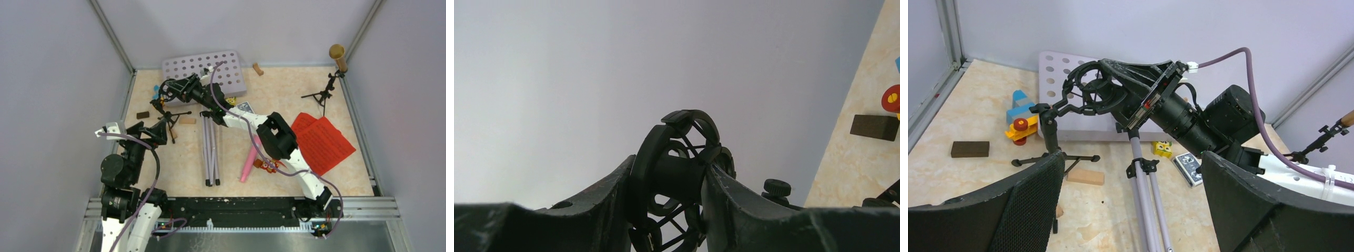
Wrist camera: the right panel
I want to know how far point (1177,27) is from the camera.
A. 45 centimetres
B. 103 centimetres
C. 68 centimetres
D. 29 centimetres
Answer:
C. 68 centimetres
please estimate depth for the small black mic tripod seen at (1050,135)
A. 35 centimetres
B. 16 centimetres
C. 160 centimetres
D. 75 centimetres
Answer:
A. 35 centimetres
Tell me how far into the scene point (1133,149) sits, measured from the camera.
A. 90 centimetres
B. 49 centimetres
Answer:
B. 49 centimetres
